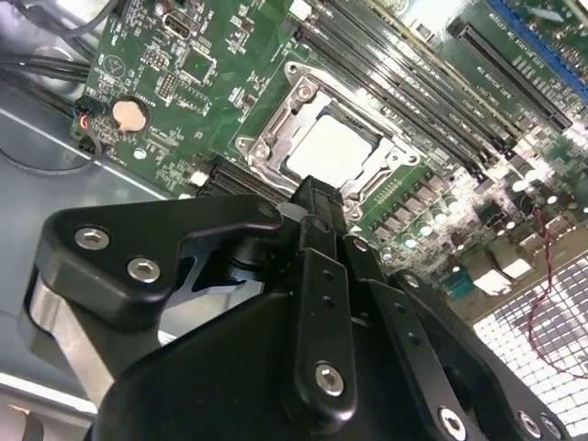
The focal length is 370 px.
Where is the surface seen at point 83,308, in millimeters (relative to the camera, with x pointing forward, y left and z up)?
(71, 41, -18)

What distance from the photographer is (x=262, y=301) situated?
85 mm

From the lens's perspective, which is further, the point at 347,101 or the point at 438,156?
the point at 438,156

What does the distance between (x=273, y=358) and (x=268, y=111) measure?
177 millimetres

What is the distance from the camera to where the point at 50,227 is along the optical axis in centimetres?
7.0

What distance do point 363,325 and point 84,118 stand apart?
201 millimetres

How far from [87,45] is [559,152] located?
11.82 inches

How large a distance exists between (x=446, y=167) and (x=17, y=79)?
284mm

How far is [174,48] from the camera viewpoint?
0.203 meters

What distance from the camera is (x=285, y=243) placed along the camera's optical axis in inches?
4.56

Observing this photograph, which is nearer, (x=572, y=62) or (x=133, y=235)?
(x=133, y=235)

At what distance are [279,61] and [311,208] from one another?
107 millimetres

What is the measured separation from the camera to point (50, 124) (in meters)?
0.237

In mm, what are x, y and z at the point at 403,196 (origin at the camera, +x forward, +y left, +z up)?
(252, -77, 15)

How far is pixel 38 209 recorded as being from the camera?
0.633ft

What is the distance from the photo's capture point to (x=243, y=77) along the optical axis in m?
0.211

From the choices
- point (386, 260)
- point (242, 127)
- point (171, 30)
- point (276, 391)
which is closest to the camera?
point (276, 391)

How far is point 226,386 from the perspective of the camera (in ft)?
0.203

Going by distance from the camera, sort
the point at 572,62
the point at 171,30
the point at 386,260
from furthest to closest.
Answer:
the point at 386,260 > the point at 171,30 > the point at 572,62

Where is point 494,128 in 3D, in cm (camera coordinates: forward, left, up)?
(21.8, -12.2, 5.4)

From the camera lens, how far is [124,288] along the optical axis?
0.221 feet

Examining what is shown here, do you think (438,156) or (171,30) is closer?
(171,30)

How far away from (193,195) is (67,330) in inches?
6.81
